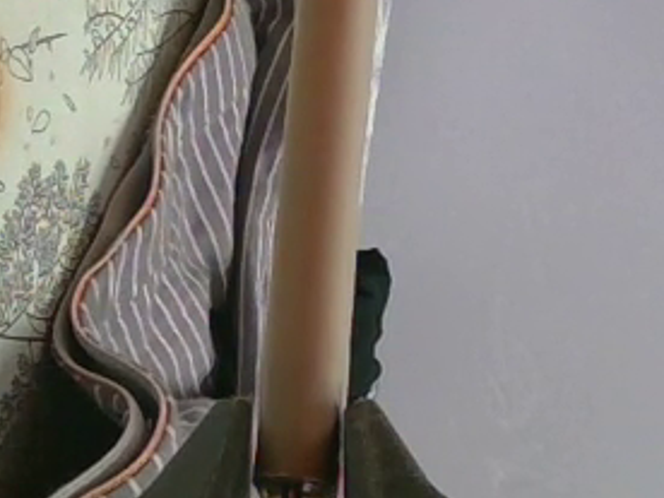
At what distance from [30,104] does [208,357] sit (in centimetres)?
14.6

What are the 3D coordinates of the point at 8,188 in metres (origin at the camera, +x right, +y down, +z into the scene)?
(-0.067, -0.012, 0.212)

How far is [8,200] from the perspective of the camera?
0.699 feet

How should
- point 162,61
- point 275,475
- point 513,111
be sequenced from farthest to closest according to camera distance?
point 513,111 → point 162,61 → point 275,475

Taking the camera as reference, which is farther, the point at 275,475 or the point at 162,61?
the point at 162,61

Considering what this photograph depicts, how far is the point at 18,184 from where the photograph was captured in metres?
0.217

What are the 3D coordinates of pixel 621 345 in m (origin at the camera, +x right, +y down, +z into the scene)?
(0.251, 0.084, 0.901)

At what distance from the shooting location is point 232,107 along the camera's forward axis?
0.320m

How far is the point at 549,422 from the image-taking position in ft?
2.975

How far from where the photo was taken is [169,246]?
30.5 centimetres

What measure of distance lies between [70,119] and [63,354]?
5.6 centimetres

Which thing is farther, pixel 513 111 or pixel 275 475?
pixel 513 111

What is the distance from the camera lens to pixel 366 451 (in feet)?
0.380

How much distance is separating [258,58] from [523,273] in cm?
58.8

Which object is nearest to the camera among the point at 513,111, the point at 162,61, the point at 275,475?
the point at 275,475

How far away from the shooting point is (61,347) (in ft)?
0.807

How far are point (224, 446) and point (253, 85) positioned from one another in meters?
0.253

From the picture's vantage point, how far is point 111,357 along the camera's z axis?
0.255 meters

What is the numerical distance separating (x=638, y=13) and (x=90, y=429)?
2.473 ft

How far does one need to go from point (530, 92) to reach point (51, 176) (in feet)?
2.392

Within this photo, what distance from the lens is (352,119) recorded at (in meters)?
0.147

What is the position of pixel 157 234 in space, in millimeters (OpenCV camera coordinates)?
(-49, -4, 292)
